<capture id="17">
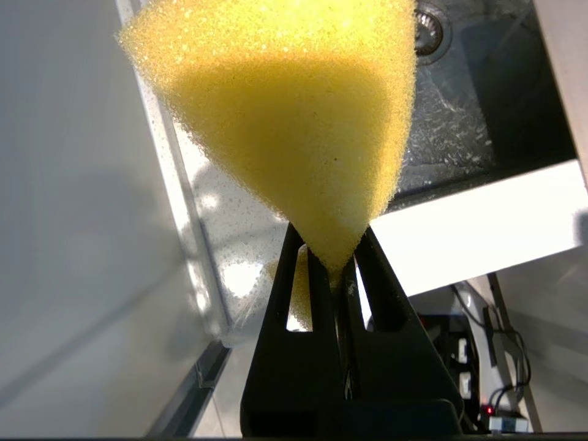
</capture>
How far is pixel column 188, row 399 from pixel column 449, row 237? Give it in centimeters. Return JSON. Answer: {"value_cm": 34}
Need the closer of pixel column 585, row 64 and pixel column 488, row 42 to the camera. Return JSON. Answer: {"value": "pixel column 585, row 64"}
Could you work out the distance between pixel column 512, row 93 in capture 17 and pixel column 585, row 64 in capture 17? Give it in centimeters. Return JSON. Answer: {"value_cm": 23}
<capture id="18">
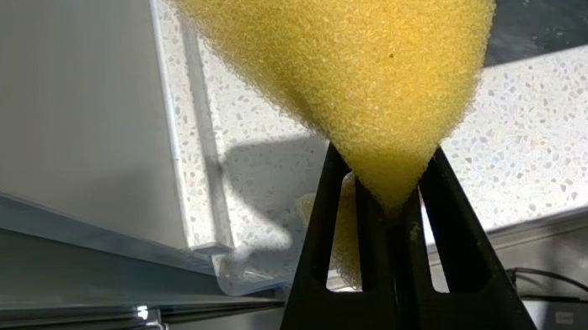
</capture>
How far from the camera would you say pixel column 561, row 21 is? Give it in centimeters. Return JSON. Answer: {"value_cm": 57}
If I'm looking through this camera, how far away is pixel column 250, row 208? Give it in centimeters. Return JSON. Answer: {"value_cm": 32}
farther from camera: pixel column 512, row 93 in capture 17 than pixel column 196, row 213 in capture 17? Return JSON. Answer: {"value": true}
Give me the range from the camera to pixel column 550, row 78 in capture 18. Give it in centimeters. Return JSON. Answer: {"value_cm": 31}
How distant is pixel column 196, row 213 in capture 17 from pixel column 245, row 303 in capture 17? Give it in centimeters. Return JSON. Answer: {"value_cm": 12}
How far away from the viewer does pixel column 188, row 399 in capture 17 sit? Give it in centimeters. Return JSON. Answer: {"value_cm": 40}
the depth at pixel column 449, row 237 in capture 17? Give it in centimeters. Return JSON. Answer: {"value_cm": 45}
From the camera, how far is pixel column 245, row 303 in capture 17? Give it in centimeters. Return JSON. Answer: {"value_cm": 46}
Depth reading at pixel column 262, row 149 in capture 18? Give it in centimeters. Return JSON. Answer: {"value_cm": 33}
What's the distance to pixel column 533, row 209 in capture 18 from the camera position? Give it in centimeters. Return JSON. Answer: {"value_cm": 29}
